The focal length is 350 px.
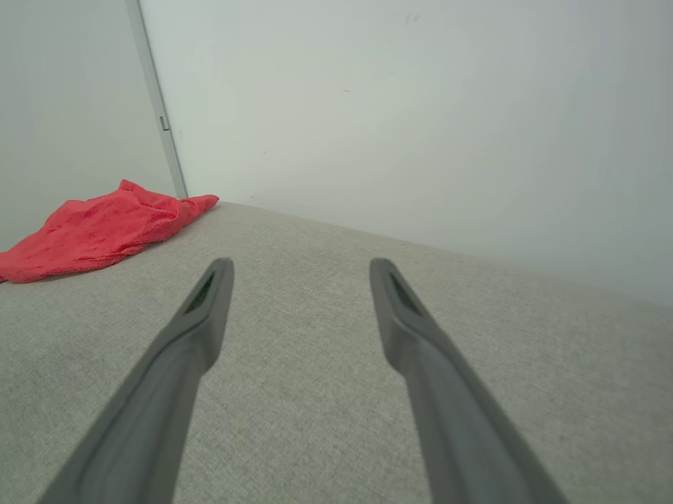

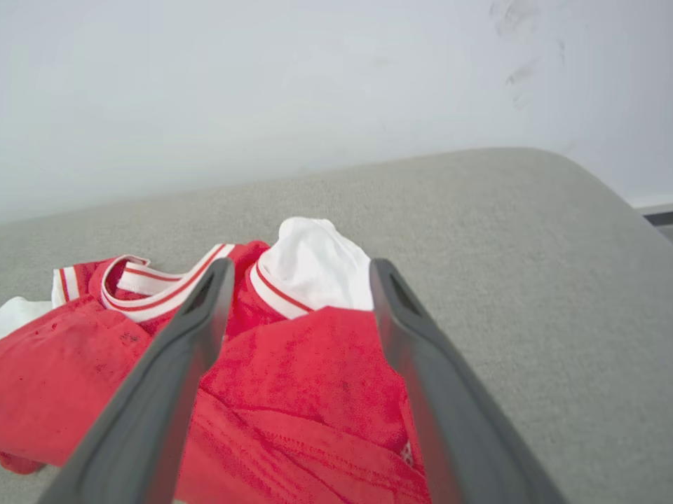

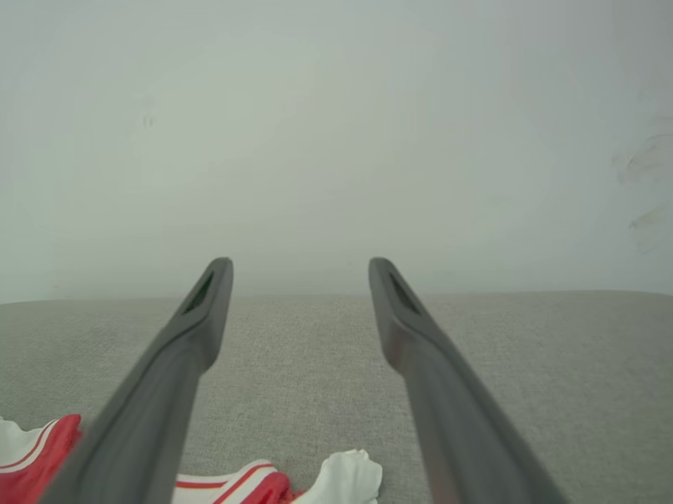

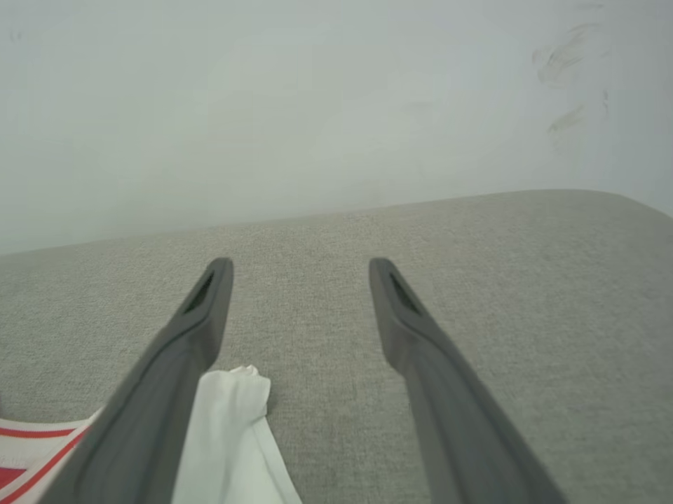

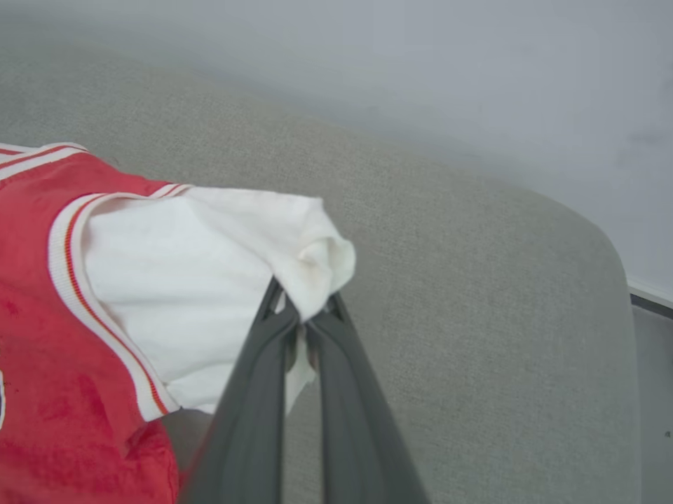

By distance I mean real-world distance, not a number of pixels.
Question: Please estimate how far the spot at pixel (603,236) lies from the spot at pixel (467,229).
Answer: around 20.0 centimetres

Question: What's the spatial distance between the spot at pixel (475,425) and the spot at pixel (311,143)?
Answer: around 30.8 centimetres

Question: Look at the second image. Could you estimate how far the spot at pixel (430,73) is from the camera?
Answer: around 51.8 centimetres

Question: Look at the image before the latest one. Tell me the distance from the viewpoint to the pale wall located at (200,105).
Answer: around 46.8 centimetres

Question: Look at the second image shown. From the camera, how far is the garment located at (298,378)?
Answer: around 18.9 centimetres

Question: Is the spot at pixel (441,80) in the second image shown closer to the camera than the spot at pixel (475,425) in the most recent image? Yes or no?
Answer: no

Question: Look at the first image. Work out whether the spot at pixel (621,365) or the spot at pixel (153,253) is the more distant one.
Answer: the spot at pixel (153,253)

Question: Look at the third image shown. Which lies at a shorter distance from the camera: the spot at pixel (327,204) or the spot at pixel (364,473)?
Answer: the spot at pixel (364,473)

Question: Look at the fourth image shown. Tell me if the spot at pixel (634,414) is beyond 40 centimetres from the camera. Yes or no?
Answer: no

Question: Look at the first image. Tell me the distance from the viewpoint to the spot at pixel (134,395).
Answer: around 6.2 centimetres

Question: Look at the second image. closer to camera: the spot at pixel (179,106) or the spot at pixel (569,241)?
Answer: the spot at pixel (569,241)

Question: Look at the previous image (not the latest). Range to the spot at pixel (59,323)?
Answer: around 25.1 centimetres

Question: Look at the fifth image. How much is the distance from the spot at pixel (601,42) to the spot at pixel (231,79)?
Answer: around 48.7 centimetres

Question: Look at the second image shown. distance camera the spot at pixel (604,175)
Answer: around 68.3 centimetres

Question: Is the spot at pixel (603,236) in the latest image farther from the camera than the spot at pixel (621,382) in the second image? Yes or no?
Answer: yes

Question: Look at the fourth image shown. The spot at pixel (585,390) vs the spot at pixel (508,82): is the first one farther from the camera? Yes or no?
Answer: no

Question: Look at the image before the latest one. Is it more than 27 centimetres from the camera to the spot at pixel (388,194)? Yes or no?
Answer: yes

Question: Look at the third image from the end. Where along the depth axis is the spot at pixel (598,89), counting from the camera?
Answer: around 47.9 centimetres

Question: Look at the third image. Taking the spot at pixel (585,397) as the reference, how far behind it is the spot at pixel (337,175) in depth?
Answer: around 27.2 centimetres

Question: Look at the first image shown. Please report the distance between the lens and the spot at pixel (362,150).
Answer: around 58.6 centimetres

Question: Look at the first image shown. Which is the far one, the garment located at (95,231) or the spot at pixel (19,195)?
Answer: the spot at pixel (19,195)

